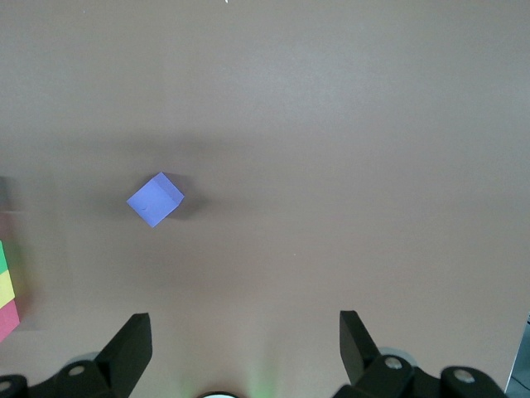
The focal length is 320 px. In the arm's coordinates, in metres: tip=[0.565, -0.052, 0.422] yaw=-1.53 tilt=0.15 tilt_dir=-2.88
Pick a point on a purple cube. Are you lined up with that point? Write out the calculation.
Purple cube: pixel (159, 196)
Spot straight below the gripper: (250, 171)
Offset right in the picture ~ -0.147 m
Offset up in the picture ~ -0.028 m
Picture right, in the arm's axes = (cos(yaw), sin(yaw)) = (cos(-1.53), sin(-1.53)) = (0.041, -0.999)
Picture up, in the arm's axes = (-sin(yaw), cos(yaw)) = (0.999, 0.041)
Move = offset right * picture right + offset up * picture up = -0.147 * (0.041, -0.999) + (-0.028) * (0.999, 0.041) = (-0.034, 0.146) m
New position = tip + move = (0.565, -0.052) + (-0.034, 0.146) = (0.531, 0.094) m
Length of the move = sqrt((-0.034)**2 + 0.146**2) = 0.150 m
Lined up (within 0.02 m)? 0.150 >= 0.02, so no
